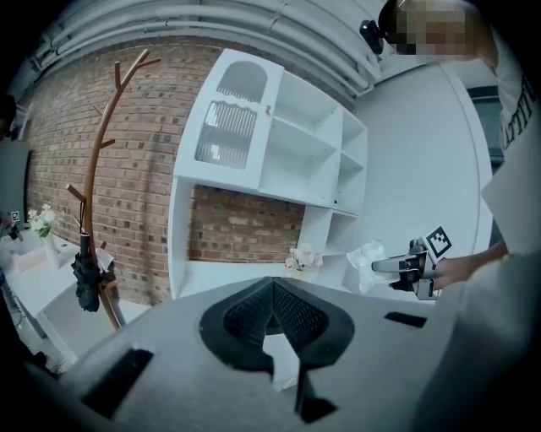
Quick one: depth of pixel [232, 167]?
41.6 centimetres

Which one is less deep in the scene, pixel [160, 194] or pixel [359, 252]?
Pixel [359, 252]

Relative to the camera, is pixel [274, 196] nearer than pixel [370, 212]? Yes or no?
Yes

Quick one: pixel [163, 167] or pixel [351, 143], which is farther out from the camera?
Pixel [351, 143]

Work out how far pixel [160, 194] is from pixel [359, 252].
92.0 centimetres

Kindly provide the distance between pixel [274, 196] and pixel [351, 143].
79.8 centimetres

